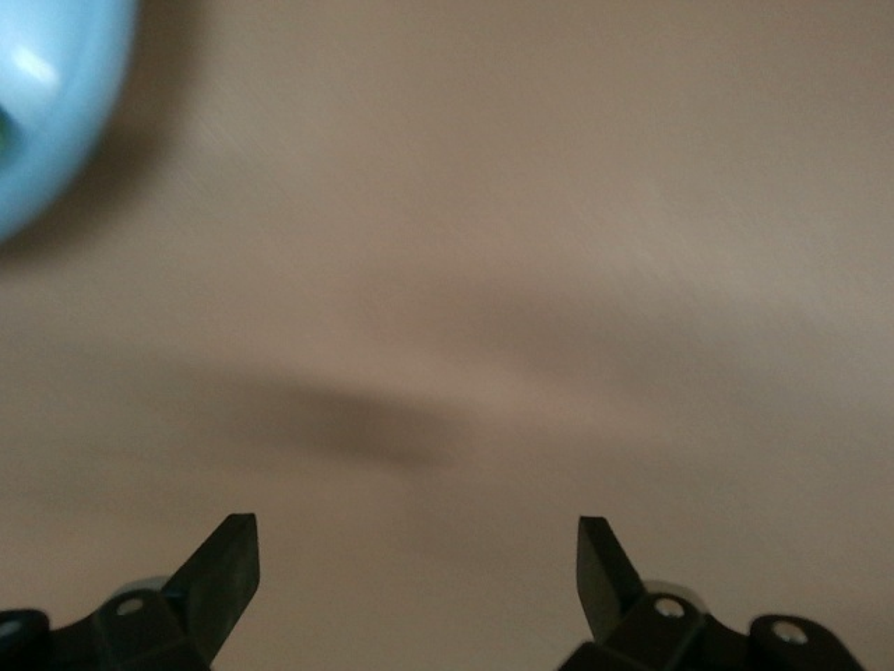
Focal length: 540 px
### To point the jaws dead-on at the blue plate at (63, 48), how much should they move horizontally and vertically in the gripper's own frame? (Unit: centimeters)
11.1 left, 15.3 up

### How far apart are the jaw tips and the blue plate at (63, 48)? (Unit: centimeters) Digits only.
18.9

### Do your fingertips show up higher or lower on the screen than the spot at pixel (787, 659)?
higher

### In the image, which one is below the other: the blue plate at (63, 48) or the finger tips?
the finger tips

